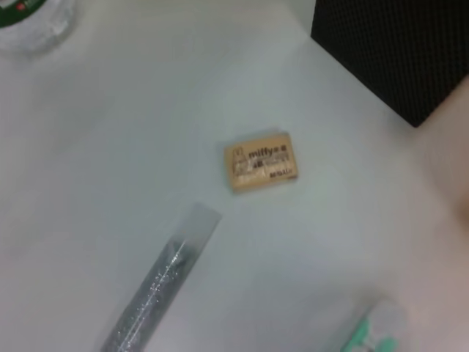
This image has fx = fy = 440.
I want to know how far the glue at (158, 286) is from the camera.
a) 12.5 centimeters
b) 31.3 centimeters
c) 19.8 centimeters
c
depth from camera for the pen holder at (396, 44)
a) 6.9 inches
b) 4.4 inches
a
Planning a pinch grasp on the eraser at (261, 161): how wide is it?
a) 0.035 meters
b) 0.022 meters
b
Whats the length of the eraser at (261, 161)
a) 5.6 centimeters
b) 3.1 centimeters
b
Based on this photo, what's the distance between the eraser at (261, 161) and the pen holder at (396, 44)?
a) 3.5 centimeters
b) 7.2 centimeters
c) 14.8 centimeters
b
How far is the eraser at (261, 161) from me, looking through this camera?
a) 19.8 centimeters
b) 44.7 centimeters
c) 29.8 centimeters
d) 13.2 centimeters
a
